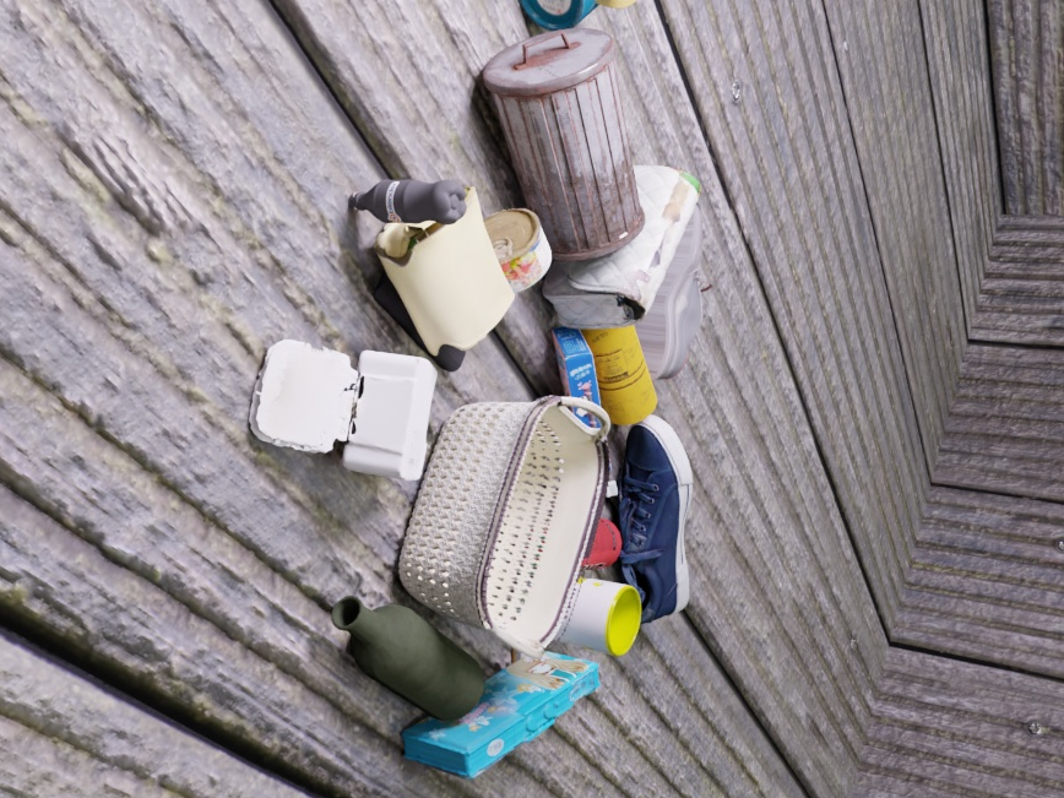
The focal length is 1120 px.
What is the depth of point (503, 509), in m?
1.043
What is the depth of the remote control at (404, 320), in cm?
105.4
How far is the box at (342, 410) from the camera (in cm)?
94.7
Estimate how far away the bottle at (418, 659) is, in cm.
105.1
